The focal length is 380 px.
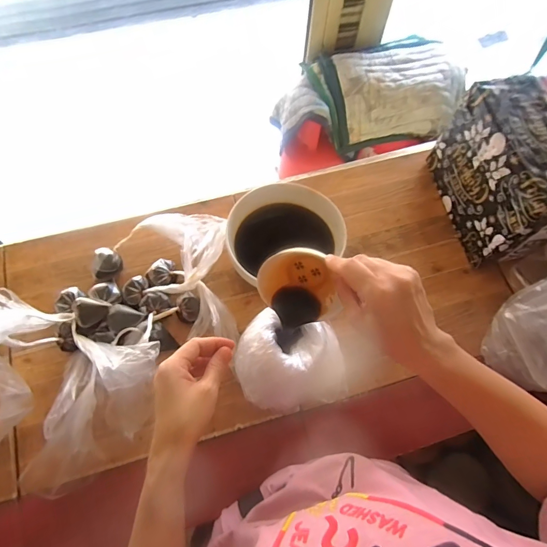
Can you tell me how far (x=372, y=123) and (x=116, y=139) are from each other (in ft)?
4.677

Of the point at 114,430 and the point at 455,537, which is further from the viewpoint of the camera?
the point at 114,430

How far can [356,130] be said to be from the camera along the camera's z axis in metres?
1.209

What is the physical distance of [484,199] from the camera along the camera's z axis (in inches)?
23.61

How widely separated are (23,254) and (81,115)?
5.320ft

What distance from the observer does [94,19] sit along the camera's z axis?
2.297 m

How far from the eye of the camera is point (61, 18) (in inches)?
89.81

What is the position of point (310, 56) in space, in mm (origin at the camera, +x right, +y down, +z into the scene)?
(111, -664, 1232)

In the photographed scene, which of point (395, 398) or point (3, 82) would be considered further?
point (3, 82)

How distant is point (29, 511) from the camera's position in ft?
1.494

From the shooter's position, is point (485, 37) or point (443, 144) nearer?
point (443, 144)

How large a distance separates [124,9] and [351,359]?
265.3 cm

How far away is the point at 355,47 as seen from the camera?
1.268m

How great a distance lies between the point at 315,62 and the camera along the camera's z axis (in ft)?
3.944

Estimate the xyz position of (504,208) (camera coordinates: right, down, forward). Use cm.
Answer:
(33.2, -9.0, 55.9)

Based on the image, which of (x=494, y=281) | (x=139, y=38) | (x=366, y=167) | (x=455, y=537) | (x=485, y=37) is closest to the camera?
(x=455, y=537)

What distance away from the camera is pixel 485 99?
57.8cm

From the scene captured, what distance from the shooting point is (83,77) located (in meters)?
1.892

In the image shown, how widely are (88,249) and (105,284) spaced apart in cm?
11.8

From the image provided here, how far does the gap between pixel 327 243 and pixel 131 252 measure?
326 mm

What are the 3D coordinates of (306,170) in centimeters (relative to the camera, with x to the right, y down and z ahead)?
(11.3, -34.7, 132.8)

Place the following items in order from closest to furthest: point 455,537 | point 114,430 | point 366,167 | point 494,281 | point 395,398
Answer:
point 455,537 < point 114,430 < point 395,398 < point 494,281 < point 366,167

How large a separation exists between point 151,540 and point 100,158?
208.6 cm
